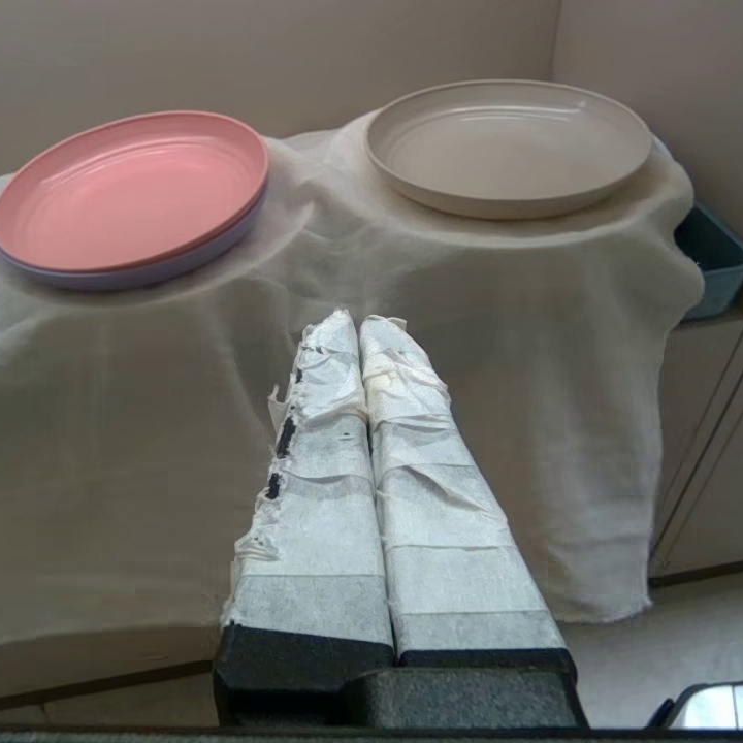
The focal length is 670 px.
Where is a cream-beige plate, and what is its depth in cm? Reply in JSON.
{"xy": [507, 146], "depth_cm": 50.5}
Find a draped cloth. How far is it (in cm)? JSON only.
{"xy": [53, 434], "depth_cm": 41.5}
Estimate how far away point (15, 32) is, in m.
0.602
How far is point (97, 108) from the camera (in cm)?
65.3
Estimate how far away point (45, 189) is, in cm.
50.8
